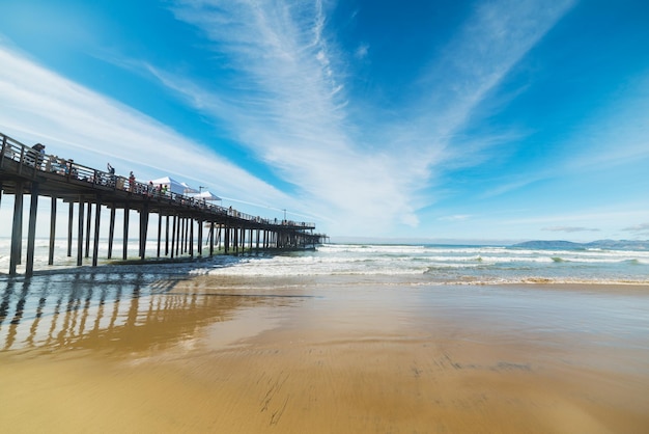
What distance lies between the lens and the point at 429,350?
4848 millimetres

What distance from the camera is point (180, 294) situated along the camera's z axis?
10188mm

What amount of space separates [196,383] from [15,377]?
2.35 meters

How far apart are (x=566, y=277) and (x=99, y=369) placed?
22.6 m

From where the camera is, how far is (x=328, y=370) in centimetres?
403

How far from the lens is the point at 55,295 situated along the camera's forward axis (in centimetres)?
927

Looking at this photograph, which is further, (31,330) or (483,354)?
(31,330)

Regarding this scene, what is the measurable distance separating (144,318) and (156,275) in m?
9.25

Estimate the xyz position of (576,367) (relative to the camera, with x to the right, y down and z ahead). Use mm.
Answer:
(3715, 2205, 4250)

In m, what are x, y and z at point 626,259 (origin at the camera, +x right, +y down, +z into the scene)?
(44.22, 6.14, 42.25)

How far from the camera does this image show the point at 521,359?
14.8 feet

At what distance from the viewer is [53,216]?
20.5 meters

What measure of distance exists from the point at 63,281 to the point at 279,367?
42.9 ft

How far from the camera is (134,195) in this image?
19938 millimetres

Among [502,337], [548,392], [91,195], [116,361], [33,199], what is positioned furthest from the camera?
[91,195]

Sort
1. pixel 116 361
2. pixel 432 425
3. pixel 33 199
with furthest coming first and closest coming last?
pixel 33 199, pixel 116 361, pixel 432 425

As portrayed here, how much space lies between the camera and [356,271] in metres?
18.7

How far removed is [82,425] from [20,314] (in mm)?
6566

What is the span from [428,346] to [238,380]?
10.6 feet

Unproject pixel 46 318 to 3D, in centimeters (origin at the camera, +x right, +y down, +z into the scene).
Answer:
(-641, 233, 664)

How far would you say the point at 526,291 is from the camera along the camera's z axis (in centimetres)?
1210

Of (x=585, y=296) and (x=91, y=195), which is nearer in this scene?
(x=585, y=296)

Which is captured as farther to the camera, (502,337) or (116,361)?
(502,337)
